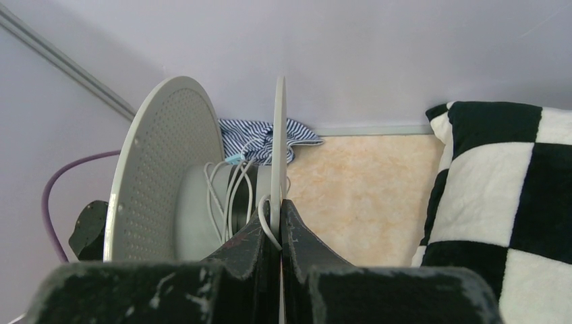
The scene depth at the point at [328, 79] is sixty-two centimetres.
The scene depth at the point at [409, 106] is sixty-four centimetres.
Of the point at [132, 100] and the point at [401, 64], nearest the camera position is the point at [401, 64].
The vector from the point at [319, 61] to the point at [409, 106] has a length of twenty-three centimetres.
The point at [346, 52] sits fifty-five centimetres from the camera.
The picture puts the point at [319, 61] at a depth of fifty-nine centimetres.
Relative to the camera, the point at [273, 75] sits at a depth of sixty-five centimetres.
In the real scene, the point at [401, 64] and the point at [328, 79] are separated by fifteen centimetres, point to point.
